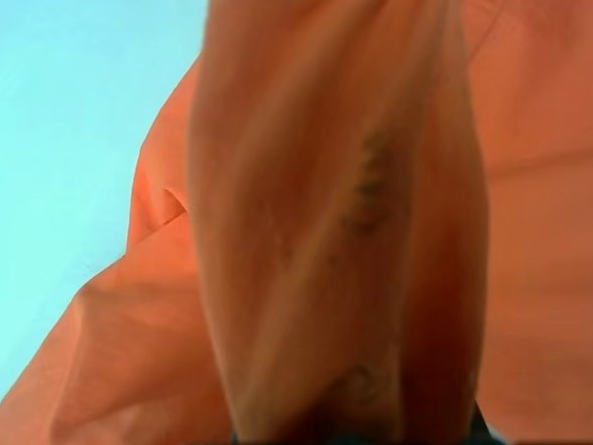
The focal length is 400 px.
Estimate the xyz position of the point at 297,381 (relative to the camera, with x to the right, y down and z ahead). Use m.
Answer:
(0.000, 0.029, 0.072)

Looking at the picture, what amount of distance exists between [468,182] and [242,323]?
70 millimetres

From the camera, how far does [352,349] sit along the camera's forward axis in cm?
7.5

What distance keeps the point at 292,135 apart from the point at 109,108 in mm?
122

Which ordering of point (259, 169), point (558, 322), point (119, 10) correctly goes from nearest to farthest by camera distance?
point (259, 169) → point (558, 322) → point (119, 10)

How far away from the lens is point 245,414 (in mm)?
74

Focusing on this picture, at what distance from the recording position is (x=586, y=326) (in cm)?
12.2

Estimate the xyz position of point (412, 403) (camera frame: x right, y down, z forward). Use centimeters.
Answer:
(2.1, 3.3, 7.3)

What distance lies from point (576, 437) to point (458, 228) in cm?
8.3

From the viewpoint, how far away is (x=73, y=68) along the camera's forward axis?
0.629ft

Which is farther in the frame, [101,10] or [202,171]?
[101,10]

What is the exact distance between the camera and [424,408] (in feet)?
0.24

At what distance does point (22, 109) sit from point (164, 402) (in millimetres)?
167

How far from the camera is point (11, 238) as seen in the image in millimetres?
178

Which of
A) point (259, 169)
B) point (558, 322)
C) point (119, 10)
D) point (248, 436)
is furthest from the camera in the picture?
point (119, 10)

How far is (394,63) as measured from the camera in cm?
10.8

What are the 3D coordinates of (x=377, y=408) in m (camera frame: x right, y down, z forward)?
(0.015, 0.034, 0.071)

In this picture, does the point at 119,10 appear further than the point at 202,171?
Yes

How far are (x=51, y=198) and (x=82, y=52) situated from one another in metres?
0.07

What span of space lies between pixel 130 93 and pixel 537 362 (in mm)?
194

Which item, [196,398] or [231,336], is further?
[196,398]

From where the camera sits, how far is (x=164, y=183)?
131mm

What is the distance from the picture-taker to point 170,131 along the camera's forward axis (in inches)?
5.37
